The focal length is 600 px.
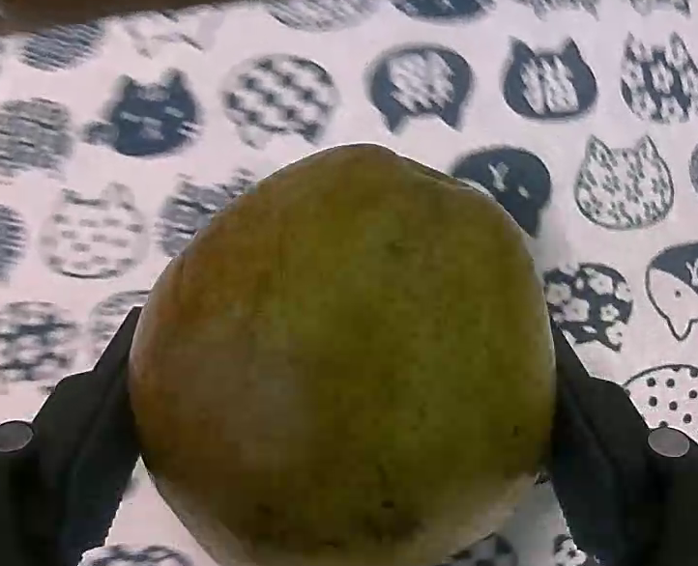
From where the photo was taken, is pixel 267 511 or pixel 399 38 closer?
pixel 267 511

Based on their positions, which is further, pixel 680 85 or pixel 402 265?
pixel 680 85

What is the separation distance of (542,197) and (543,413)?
13.3 cm

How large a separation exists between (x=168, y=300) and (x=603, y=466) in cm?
7.1

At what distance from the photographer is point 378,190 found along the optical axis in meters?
0.090

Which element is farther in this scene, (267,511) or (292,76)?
(292,76)

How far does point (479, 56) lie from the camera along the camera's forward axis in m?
0.208

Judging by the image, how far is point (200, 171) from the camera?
0.706 ft

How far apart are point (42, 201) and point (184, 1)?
22.0 centimetres

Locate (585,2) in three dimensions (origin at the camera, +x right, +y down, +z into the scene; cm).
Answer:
(9.8, -11.0, 20.9)

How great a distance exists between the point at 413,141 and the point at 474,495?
15.0 cm

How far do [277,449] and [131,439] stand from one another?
3.4cm

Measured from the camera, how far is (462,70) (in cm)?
20.9

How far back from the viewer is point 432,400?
0.270ft

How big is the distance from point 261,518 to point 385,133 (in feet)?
0.521

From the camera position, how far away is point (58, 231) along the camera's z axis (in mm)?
213

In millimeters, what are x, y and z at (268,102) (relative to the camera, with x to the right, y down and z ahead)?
(-30, -67, 214)

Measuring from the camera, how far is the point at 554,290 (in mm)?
205

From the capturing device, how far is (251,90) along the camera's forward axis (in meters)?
0.213

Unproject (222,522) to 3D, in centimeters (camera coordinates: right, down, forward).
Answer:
(-1.9, 3.8, 8.7)

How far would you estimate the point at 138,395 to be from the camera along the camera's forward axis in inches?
3.66
